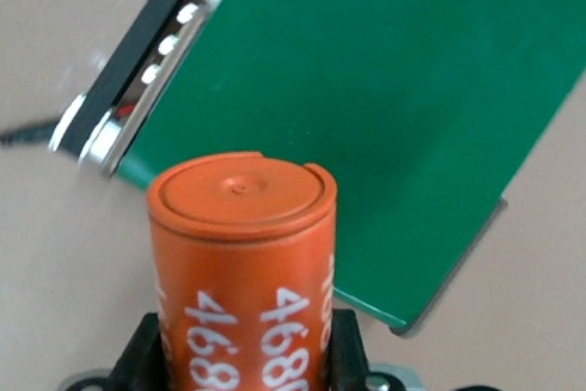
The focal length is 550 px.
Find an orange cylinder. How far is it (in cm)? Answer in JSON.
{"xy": [243, 222], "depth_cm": 11.7}
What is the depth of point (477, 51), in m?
0.228
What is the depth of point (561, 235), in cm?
33.0
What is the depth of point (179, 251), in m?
0.119
